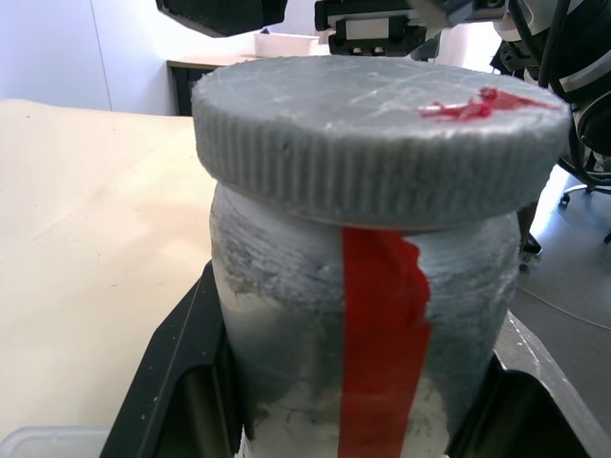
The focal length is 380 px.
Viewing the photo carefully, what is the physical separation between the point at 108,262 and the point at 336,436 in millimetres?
296

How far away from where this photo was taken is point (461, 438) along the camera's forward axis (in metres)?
0.066

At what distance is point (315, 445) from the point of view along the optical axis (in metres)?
0.062

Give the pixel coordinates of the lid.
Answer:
(378, 129)

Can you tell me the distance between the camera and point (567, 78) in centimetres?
25.2

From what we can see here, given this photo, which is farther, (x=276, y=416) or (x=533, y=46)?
(x=533, y=46)

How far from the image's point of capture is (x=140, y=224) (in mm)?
364

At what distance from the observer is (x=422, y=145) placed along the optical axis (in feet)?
0.158

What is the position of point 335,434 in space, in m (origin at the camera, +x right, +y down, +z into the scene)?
(0.005, 0.033, 0.060)

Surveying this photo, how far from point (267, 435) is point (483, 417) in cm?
3.7

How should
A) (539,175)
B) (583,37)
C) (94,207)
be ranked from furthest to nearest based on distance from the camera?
(94,207), (583,37), (539,175)

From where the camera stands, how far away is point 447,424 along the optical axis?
0.206 ft

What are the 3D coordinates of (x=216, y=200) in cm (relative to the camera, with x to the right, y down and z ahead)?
(-1.4, -0.5, 6.2)

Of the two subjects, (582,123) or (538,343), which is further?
(582,123)

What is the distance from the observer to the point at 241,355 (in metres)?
0.061

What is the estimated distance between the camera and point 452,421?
6.3cm

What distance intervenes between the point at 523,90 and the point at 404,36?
98mm

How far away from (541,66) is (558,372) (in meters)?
0.249
